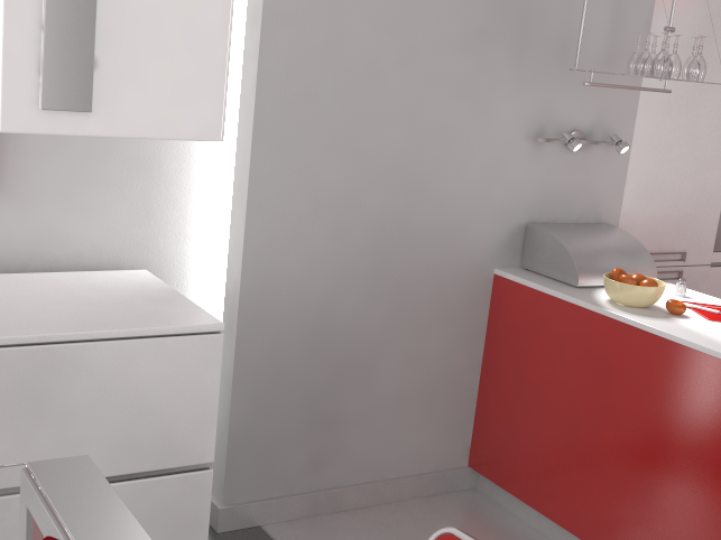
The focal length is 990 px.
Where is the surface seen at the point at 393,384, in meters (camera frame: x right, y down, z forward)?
(0.12, 0.41, 3.59)

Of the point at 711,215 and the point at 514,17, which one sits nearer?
the point at 514,17

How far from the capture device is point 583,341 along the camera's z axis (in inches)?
131

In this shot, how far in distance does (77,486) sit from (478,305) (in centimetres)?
250

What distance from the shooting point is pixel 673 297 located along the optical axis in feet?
11.6

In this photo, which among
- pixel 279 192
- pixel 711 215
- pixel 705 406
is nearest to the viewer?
pixel 705 406

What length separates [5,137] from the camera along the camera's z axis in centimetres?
287

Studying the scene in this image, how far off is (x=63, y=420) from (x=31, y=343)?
217 millimetres

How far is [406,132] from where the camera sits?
11.0 ft

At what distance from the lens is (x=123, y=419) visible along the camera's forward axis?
8.33ft

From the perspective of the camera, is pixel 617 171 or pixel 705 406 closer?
pixel 705 406

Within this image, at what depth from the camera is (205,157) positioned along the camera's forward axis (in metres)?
3.22

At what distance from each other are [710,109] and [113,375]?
2779 millimetres

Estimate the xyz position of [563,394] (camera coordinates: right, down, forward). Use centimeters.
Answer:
(69, 43, 342)

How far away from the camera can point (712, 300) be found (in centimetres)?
355

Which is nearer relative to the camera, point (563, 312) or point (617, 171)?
point (563, 312)

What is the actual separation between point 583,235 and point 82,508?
2706 millimetres

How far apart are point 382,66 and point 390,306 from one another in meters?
0.83

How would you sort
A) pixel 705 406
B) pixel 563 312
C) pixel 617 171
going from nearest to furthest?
pixel 705 406 → pixel 563 312 → pixel 617 171

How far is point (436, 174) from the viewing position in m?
3.47

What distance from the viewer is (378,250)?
3413 millimetres

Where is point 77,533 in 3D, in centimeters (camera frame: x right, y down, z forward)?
(-35, 33, 123)

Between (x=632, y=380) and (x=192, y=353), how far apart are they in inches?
55.9
